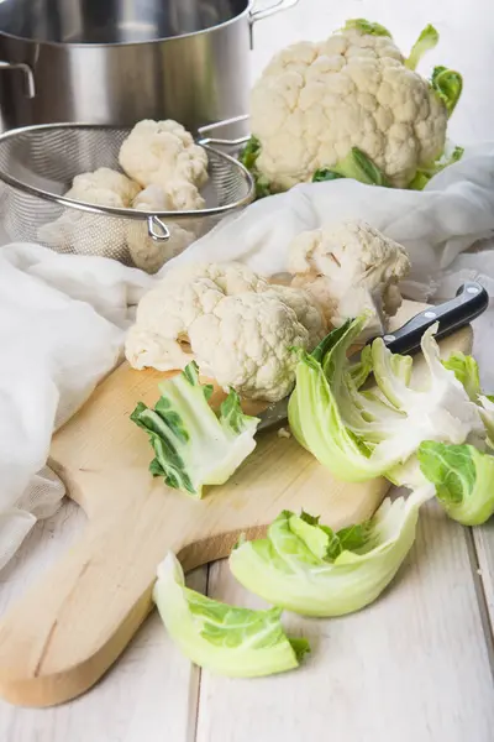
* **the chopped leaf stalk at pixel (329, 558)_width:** 6 cm
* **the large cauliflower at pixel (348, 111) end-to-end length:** 18 cm
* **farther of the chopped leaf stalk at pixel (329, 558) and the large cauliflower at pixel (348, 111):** the large cauliflower
